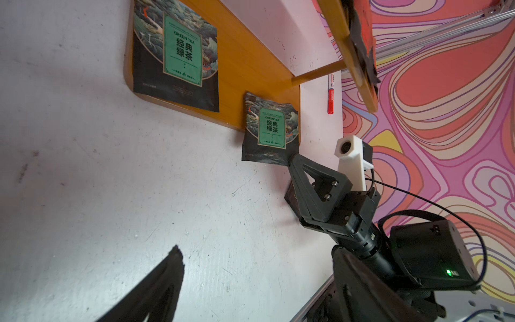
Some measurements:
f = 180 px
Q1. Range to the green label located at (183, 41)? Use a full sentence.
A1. The camera sees the green label located at (183, 41) at a depth of 6.5 inches.

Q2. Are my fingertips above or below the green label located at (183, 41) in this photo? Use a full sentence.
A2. In the photo, the fingertips are below the green label located at (183, 41).

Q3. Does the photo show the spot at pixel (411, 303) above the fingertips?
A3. No.

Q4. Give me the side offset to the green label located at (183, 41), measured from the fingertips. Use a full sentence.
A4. To be in line with the green label located at (183, 41), the fingertips should slide 2.7 inches left.

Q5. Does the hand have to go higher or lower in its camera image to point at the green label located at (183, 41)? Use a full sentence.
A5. Seen from the hand camera, aiming at the green label located at (183, 41) calls for a shift up.

